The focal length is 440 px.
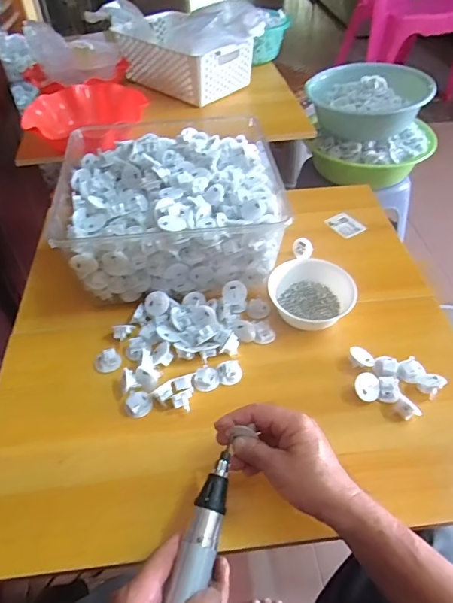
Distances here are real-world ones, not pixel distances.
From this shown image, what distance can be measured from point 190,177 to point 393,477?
1.492ft

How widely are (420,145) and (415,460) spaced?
819 mm

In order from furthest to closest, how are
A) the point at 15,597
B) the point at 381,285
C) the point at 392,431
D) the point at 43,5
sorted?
the point at 43,5 > the point at 15,597 > the point at 381,285 > the point at 392,431

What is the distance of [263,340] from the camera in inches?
23.02

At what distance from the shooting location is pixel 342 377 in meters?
0.540

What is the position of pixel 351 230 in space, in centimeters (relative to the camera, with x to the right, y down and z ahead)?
(21.2, -12.1, 74.8)

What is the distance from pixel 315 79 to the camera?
1.053m

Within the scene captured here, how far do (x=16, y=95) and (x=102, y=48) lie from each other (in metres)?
0.318

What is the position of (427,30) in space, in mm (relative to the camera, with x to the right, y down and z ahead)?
(835, -1125, 1832)

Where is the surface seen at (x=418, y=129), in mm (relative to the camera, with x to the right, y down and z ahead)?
(471, -422, 1082)

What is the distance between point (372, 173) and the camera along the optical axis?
1.034 metres

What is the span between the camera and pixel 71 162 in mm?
646

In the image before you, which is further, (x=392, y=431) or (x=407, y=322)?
(x=407, y=322)

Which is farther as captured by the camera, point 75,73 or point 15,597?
point 75,73

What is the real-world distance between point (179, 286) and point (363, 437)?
0.990ft

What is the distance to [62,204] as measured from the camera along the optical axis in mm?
593

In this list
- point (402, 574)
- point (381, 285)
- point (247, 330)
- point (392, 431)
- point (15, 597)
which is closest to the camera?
point (402, 574)

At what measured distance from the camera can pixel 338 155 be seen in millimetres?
1069

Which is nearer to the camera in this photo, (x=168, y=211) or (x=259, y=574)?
(x=168, y=211)

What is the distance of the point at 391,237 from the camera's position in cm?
72.0

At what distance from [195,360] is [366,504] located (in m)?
0.275

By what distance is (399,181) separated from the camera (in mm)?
1131

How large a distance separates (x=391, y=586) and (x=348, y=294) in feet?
1.125
